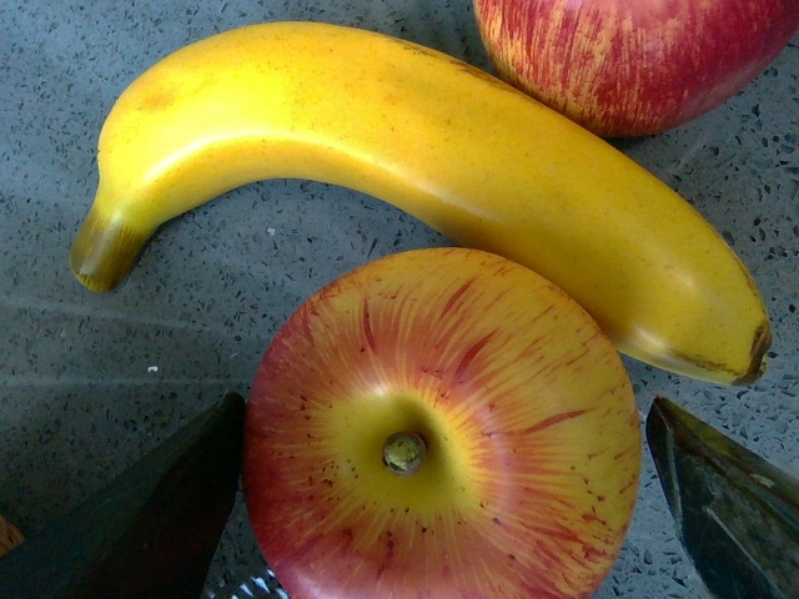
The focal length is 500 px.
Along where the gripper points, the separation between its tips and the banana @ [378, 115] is 4.2 cm.
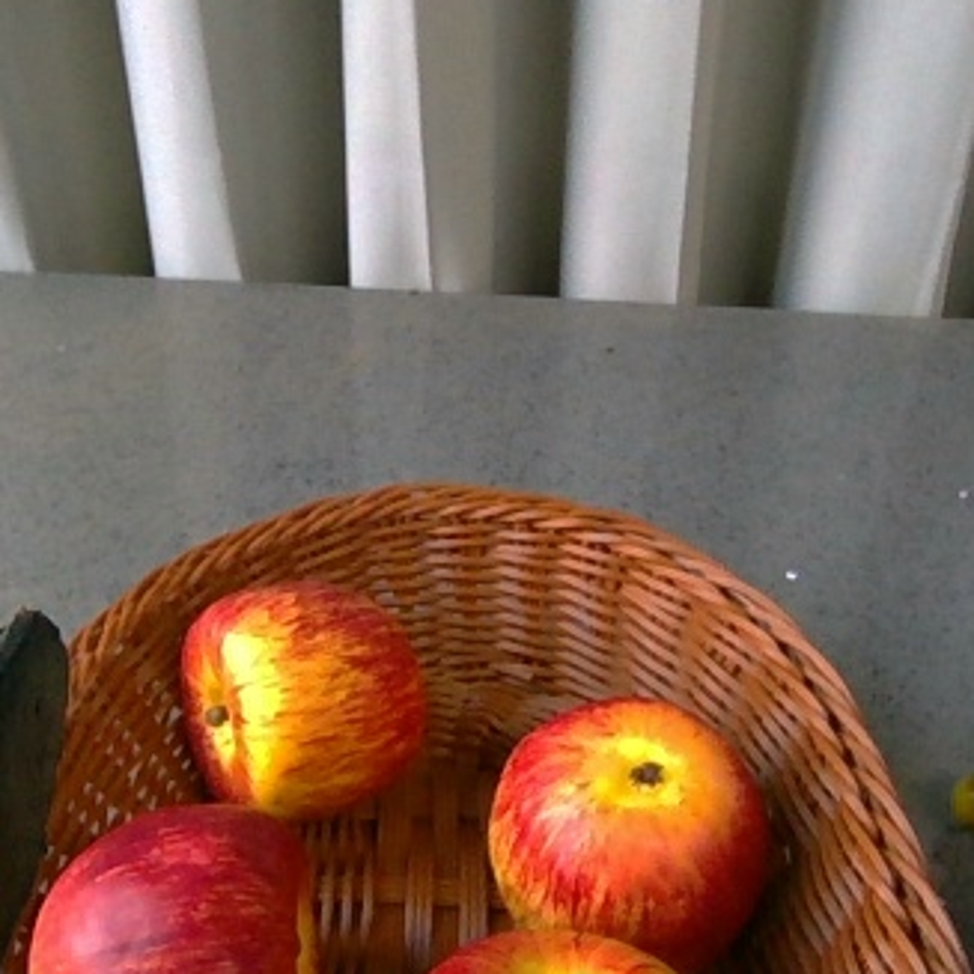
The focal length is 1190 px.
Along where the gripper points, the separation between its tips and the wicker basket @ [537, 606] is 23.4 cm.
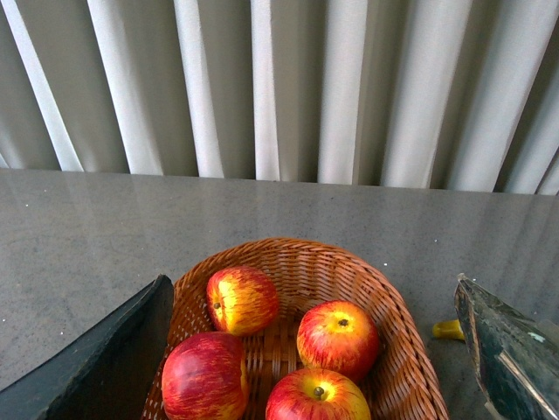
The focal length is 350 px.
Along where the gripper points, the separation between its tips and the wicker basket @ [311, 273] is 23.4 cm.
